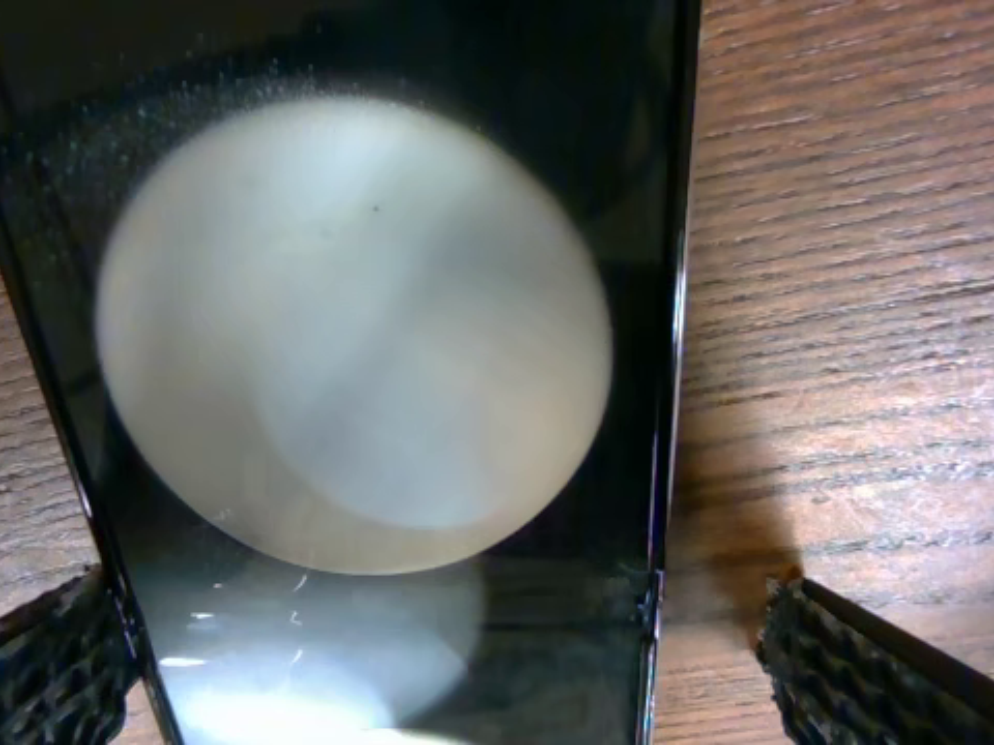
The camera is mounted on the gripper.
The planar move that aligns the end effector with the phone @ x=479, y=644 is 0.2cm to the right and 0.7cm down.
The distance between the lens and the phone is 9.9cm.
